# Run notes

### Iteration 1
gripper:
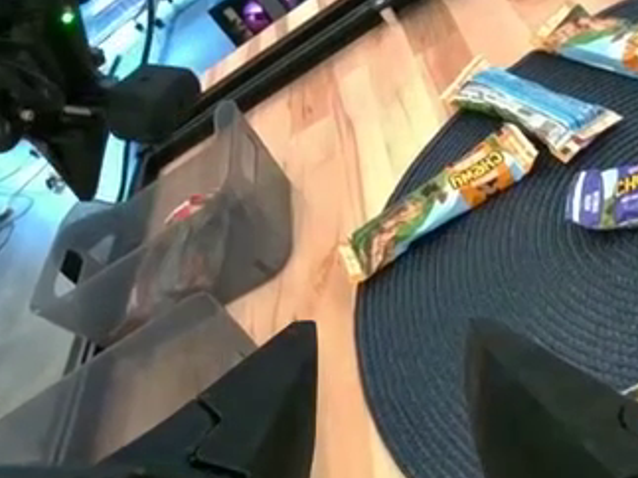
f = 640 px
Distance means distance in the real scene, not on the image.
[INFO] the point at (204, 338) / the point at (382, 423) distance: 0.115 m
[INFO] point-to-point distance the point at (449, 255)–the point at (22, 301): 3.095 m

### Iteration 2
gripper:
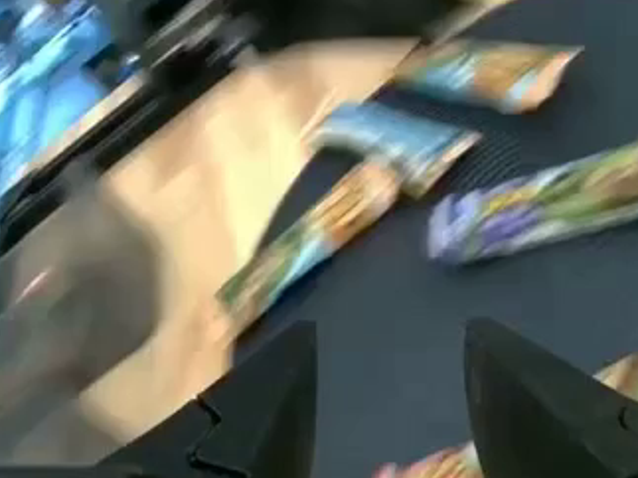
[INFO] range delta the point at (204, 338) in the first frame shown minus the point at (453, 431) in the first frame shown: 0.072 m
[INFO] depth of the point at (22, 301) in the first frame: 3.077 m
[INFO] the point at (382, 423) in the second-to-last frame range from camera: 0.331 m
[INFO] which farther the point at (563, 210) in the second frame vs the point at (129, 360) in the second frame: The point at (129, 360) in the second frame
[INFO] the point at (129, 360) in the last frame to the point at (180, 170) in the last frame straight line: 0.194 m
